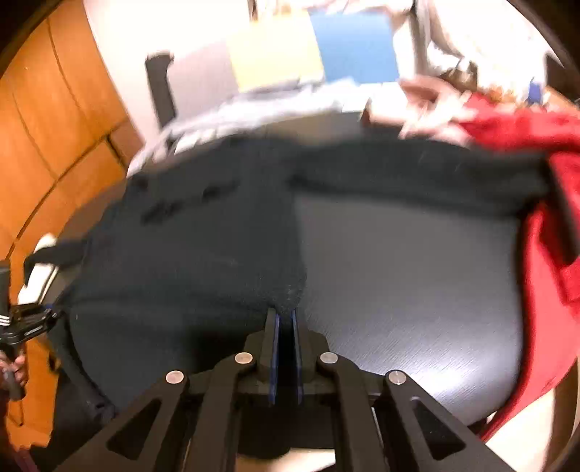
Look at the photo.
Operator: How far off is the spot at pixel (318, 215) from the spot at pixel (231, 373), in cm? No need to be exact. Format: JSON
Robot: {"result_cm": 19}
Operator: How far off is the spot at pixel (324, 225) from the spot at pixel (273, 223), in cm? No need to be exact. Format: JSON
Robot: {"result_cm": 5}
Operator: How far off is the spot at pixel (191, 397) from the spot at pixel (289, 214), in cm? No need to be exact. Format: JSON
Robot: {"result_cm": 20}
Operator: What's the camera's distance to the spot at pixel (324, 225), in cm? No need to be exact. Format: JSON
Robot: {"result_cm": 22}
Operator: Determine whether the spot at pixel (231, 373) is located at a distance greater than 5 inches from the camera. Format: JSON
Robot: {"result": false}
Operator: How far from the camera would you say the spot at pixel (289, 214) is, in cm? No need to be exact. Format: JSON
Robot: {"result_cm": 23}
